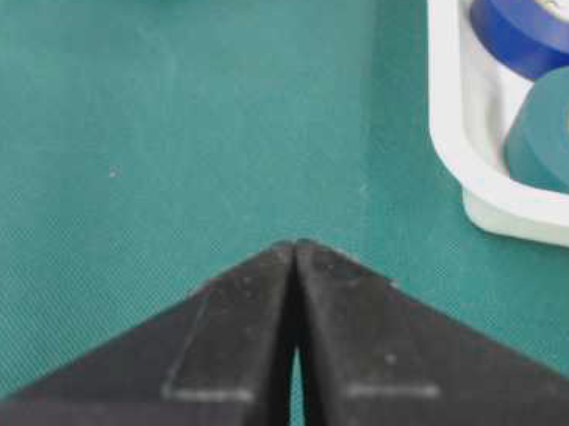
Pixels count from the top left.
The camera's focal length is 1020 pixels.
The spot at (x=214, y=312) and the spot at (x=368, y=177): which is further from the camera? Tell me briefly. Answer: The spot at (x=368, y=177) is the farther one.
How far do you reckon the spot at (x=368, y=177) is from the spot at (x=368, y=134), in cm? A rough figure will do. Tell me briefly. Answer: That's roughly 2 cm.
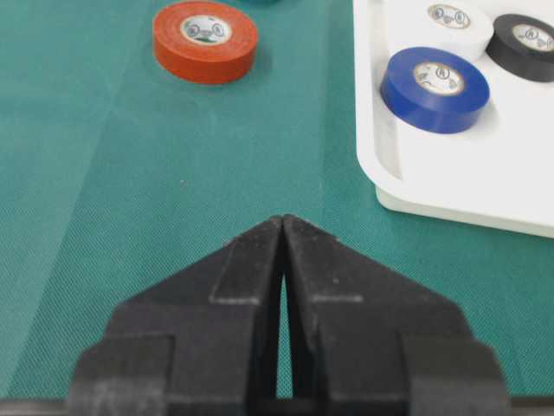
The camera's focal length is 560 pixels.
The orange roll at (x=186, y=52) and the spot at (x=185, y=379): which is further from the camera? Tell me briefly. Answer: The orange roll at (x=186, y=52) is the farther one.
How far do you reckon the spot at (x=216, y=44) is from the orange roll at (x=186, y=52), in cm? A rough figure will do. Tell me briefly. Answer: That's roughly 2 cm.
